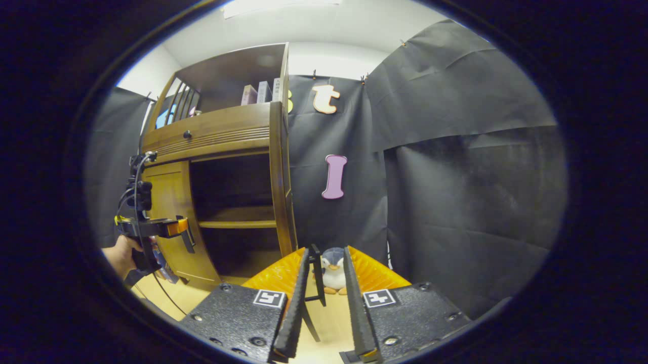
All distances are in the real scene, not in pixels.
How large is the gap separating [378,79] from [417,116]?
51.0cm

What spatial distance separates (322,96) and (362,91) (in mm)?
350

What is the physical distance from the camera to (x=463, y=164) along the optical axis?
429mm

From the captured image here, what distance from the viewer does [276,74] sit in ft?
2.000

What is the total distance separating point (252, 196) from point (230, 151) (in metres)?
0.392

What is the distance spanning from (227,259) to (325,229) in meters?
0.645

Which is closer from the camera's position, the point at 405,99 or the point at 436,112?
the point at 436,112

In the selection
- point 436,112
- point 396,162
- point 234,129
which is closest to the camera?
point 234,129

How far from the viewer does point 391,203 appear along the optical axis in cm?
96.8

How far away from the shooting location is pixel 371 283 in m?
0.079

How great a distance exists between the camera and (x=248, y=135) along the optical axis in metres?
0.357

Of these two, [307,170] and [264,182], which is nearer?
[264,182]

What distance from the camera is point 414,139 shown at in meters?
0.629

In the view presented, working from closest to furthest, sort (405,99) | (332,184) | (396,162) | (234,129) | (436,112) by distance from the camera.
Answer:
1. (234,129)
2. (436,112)
3. (405,99)
4. (396,162)
5. (332,184)

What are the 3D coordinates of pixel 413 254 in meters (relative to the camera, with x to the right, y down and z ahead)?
(0.451, 0.394, 0.670)

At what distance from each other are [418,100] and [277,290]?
0.827 meters

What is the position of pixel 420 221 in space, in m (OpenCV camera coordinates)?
(0.439, 0.185, 0.642)

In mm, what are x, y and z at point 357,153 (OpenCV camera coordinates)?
(208, -237, 1028)

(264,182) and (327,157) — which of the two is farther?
(327,157)

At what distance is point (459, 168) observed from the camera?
17.49 inches

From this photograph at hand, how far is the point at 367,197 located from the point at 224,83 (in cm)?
119.9

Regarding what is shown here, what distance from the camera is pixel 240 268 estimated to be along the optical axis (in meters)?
0.539

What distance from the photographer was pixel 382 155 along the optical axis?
1054 millimetres
